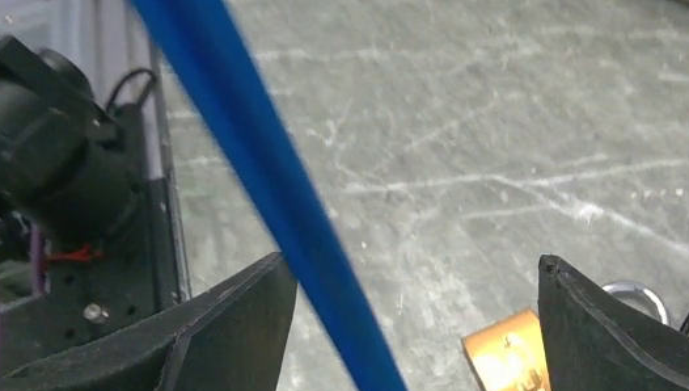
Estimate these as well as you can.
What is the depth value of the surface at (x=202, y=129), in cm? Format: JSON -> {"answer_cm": 47.5}
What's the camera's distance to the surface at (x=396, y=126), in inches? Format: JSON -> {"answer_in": 16.8}
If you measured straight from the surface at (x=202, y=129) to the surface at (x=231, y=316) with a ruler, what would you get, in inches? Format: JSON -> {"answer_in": 15.2}
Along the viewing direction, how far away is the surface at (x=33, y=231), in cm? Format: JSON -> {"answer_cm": 41.8}
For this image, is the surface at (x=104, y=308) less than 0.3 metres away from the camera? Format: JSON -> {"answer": false}
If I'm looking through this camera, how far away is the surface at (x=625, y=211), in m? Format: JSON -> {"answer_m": 0.343}
